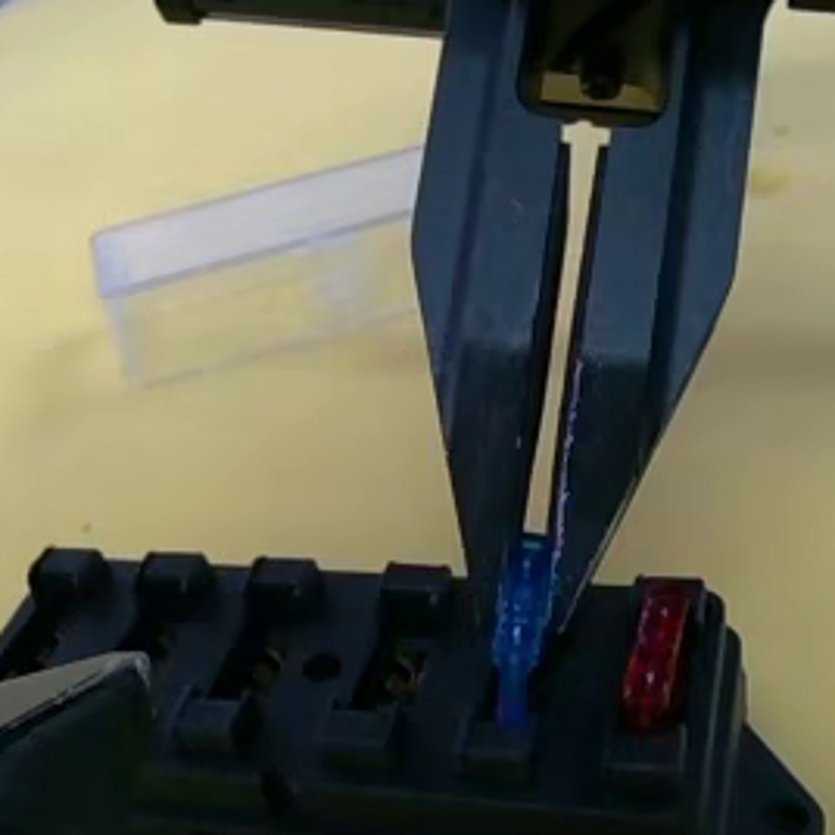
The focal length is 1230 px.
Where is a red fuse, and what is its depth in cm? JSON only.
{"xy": [649, 693], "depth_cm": 12.5}
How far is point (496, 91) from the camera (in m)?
0.133
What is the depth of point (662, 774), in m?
0.121
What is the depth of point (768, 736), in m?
0.161
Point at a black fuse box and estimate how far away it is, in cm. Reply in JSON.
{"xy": [344, 830], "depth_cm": 13.0}
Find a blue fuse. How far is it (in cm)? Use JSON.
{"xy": [531, 565], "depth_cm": 13.2}
